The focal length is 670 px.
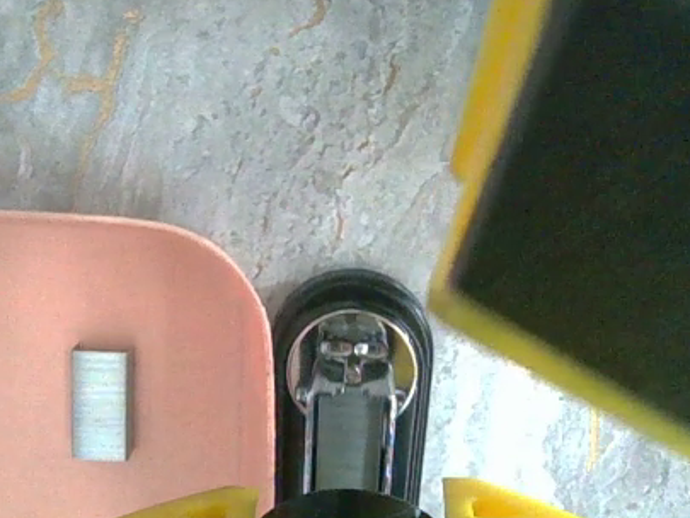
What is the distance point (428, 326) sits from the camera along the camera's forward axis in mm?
157

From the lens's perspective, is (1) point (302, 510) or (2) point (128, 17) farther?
(2) point (128, 17)

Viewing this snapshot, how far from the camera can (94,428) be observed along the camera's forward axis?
5.88 inches

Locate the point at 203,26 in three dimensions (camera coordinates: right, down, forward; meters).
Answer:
(-0.030, -0.050, 0.143)

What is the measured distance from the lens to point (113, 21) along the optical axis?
5.53 inches

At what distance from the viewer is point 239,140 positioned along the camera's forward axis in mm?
147

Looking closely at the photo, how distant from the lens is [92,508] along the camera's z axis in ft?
0.515

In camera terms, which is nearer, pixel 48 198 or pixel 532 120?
pixel 532 120

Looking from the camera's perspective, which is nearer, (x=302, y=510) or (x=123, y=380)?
(x=302, y=510)

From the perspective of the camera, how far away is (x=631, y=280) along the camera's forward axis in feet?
0.176

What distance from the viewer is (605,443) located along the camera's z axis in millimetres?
169

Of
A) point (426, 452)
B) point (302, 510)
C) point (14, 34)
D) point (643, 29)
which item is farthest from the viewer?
point (426, 452)

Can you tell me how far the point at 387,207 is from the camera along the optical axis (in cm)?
15.3

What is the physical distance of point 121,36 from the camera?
0.464ft

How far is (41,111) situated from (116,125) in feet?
0.052

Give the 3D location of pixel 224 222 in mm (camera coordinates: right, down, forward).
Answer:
(-27, -8, 150)

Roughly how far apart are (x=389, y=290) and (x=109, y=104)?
73 millimetres

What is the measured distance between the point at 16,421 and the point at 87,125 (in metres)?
0.070

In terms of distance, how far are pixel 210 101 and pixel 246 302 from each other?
45 millimetres

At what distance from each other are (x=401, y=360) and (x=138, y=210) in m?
0.067

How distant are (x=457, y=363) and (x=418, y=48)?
0.242 ft

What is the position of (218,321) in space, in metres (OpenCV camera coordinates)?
(-0.029, 0.014, 0.152)

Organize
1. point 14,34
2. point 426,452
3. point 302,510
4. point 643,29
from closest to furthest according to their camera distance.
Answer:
point 643,29 → point 302,510 → point 14,34 → point 426,452
